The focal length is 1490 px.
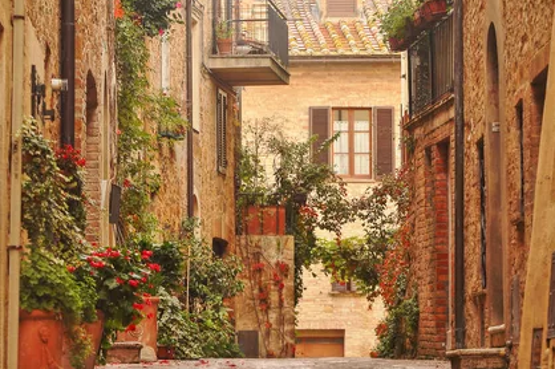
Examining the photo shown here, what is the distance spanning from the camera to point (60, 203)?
9.68 m

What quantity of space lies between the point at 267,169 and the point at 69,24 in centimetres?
2076

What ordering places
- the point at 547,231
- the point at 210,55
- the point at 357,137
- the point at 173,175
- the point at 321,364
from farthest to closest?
the point at 357,137 → the point at 210,55 → the point at 173,175 → the point at 321,364 → the point at 547,231

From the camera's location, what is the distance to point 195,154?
24.8m

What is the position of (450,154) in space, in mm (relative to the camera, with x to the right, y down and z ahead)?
(2144, -370, 18372)

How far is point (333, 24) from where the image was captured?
122 ft

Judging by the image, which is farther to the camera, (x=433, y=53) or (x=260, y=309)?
(x=260, y=309)

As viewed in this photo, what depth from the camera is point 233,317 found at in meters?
26.9

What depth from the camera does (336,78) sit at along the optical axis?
114ft

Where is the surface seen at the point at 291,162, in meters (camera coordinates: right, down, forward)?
(0.27, -0.43, 28.89)

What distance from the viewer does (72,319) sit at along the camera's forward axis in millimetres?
8994

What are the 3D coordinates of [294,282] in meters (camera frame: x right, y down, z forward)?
(0.31, 1.81, 27.49)

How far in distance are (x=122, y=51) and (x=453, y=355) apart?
22.9 ft

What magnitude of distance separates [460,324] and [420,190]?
3.63 meters

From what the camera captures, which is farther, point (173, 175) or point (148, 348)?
point (173, 175)

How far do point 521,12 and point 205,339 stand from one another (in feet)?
32.8

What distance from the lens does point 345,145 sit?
113ft

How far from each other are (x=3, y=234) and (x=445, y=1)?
11421 millimetres

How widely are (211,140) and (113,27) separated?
8.97 metres

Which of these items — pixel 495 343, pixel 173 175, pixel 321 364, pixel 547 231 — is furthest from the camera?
pixel 173 175

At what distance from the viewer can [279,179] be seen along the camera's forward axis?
28845mm

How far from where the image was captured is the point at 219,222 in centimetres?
2678

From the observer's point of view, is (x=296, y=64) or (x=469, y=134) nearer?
(x=469, y=134)
